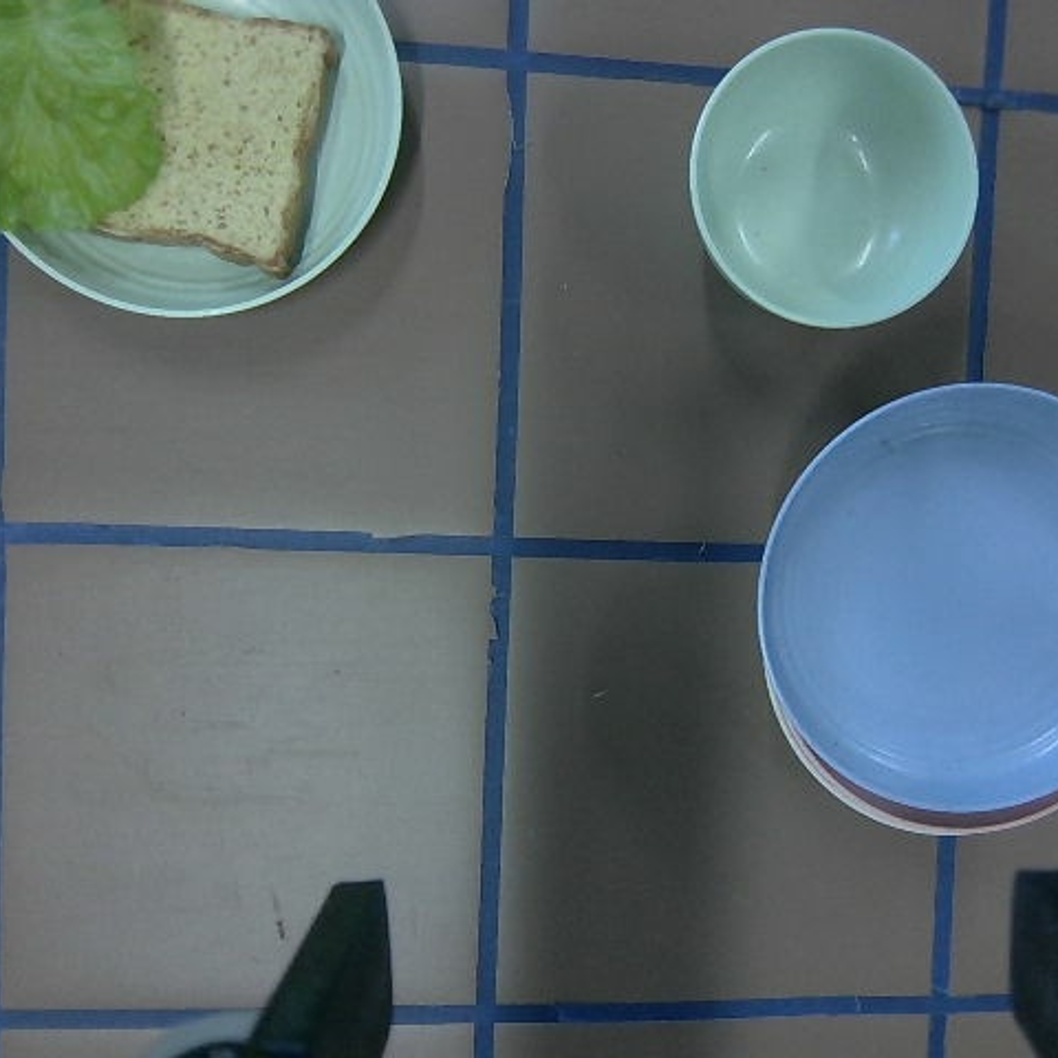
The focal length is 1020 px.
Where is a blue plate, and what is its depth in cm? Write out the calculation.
Position in the image: (973, 556)
Edges: (897, 803), (1039, 393)
Size in the image = √((1039 - 897)² + (803 - 393)²) = 434 px
Real size ≈ 21.4 cm
Distance = focal length × real size / size in the image = 1020 × 21.4 / 434 = 50.3 cm
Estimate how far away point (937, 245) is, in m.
0.49
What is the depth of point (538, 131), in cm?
51.2
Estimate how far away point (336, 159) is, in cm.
49.6
